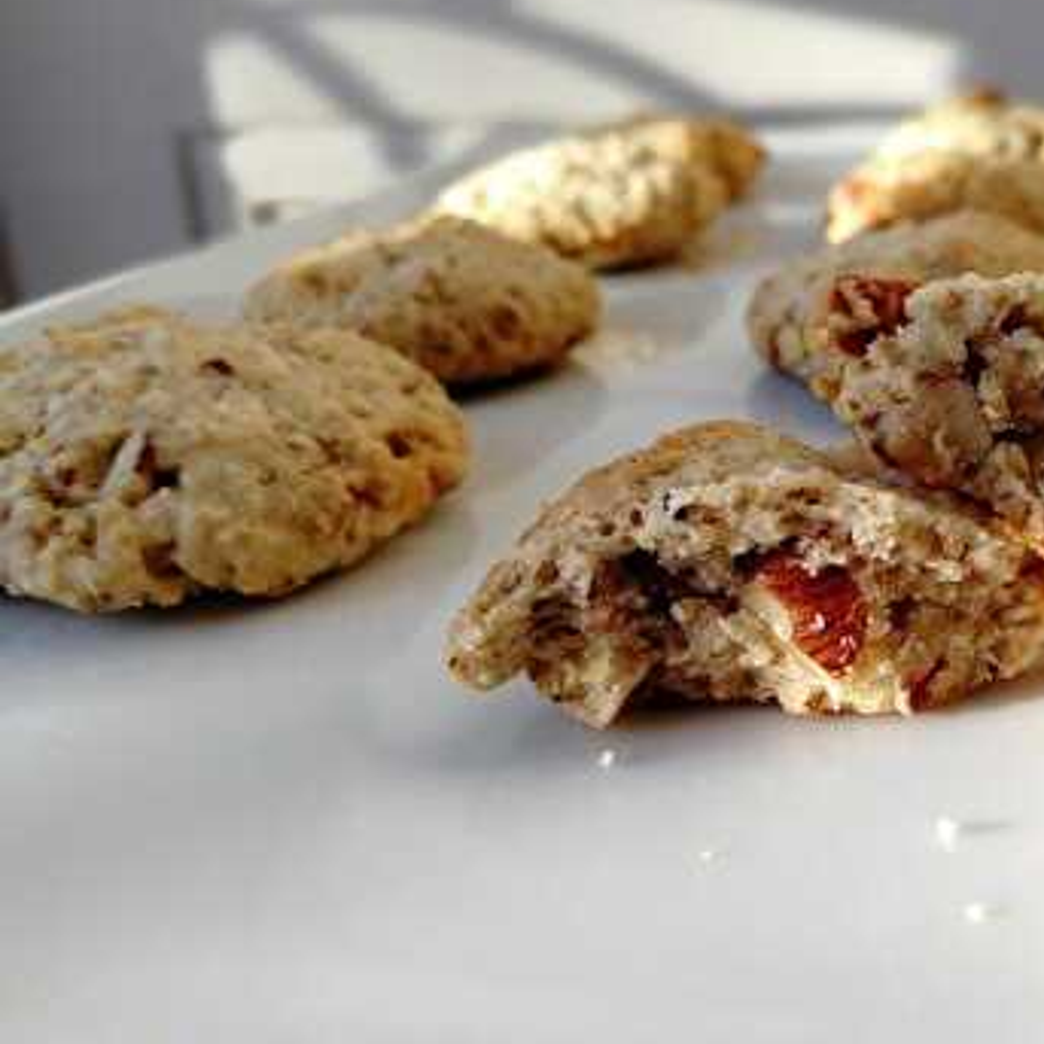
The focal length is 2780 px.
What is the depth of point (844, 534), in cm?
24.9
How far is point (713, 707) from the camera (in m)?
0.252
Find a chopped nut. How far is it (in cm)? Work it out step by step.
Pixel: (817, 610)
Edge pixels: (774, 552), (853, 658)
Size in pixels = √((853 − 774)² + (658 − 552)²) = 132 px
Real size ≈ 1.2 cm
Distance = focal length × real size / size in pixels = 2780 × 1.2 / 132 = 25.3 cm
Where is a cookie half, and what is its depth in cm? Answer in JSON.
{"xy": [753, 588], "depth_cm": 25.2}
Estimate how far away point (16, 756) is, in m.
0.245
